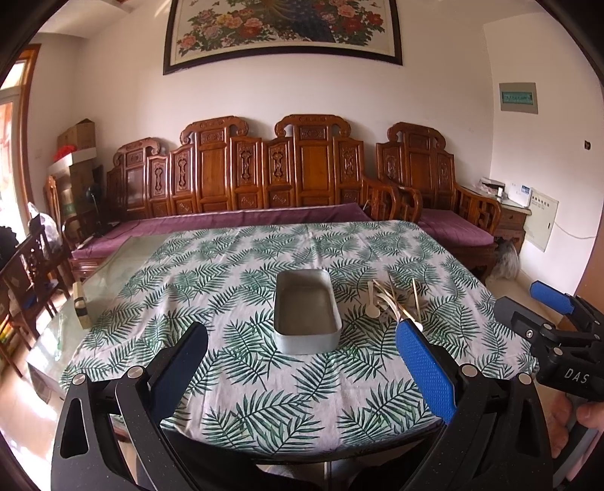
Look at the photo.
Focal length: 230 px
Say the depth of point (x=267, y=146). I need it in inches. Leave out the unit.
57
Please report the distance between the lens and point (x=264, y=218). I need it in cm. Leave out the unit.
136
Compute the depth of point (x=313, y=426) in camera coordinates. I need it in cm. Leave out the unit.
27
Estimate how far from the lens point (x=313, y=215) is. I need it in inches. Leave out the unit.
54
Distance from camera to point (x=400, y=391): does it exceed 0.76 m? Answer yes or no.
no
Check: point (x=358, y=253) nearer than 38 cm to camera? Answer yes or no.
no
